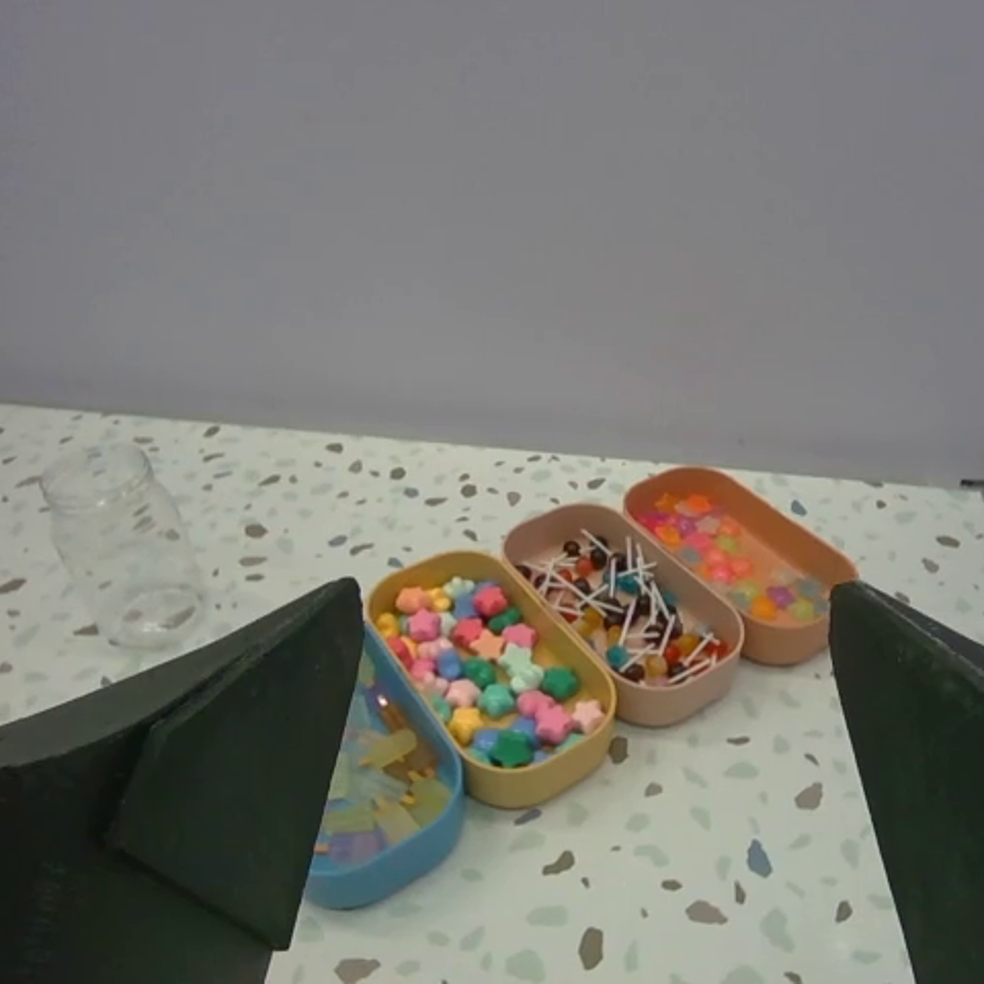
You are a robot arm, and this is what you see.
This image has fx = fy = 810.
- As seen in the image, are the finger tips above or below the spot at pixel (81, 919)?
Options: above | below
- above
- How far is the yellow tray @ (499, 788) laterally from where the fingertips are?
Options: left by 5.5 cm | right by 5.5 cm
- left by 5.5 cm
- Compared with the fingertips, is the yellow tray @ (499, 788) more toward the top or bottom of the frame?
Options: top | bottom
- bottom
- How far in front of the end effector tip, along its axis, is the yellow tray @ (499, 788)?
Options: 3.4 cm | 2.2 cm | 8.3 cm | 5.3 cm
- 8.3 cm
